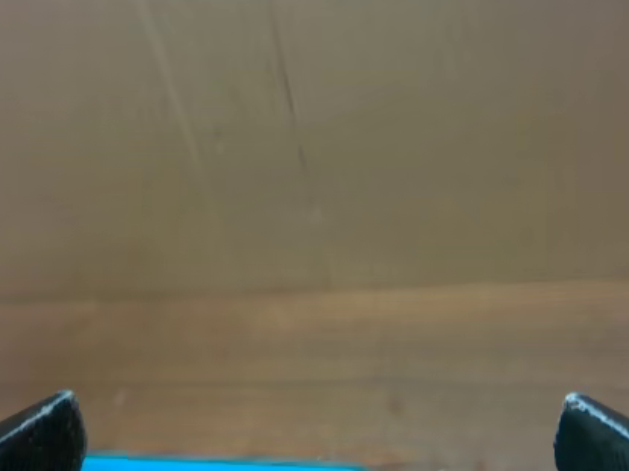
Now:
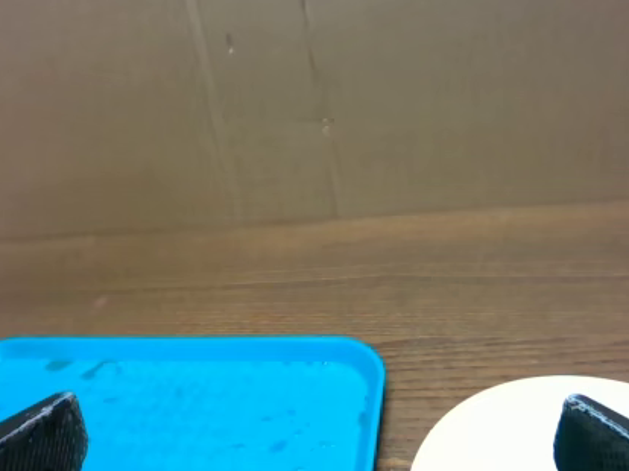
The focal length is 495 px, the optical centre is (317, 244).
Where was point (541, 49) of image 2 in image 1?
[524, 151]
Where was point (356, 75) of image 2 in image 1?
[345, 168]
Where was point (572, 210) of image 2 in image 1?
[549, 288]
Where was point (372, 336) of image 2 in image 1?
[375, 457]
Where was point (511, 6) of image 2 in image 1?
[495, 113]
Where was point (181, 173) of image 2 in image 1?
[176, 248]
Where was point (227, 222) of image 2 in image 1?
[224, 289]
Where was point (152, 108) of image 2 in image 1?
[142, 192]
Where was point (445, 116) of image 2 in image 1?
[432, 205]
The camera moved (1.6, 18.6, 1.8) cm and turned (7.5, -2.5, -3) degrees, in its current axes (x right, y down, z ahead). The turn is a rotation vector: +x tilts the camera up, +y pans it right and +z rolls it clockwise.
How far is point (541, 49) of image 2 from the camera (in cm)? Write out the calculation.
In image 1: (524, 151)
Lens distortion: small
Corrected for the turn = (524, 151) rotated by (-7.5, 2.5, 3) degrees = (550, 227)
Disparity in y = 227 - 49 = 178 px
Pixels from centre = 227 - 244 = -17 px
Depth = (focal length × move down - pixels from centre × move ahead) / disparity = (495 × 18.6 - (-17) × 1.8) / 178 = (9207 - (-30.6)) / 178 = 9237.6 / 178 = 51.9 cm
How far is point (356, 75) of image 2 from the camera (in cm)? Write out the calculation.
In image 1: (345, 168)
Lens distortion: small
Corrected for the turn = (345, 168) rotated by (-7.5, 2.5, 3) degrees = (369, 235)
Disparity in y = 235 - 75 = 160 px
Pixels from centre = 235 - 244 = -9 px
Depth = (focal length × move down - pixels from centre × move ahead) / disparity = (495 × 18.6 - (-9) × 1.8) / 160 = (9207 - (-16.2)) / 160 = 9223.2 / 160 = 57.6 cm
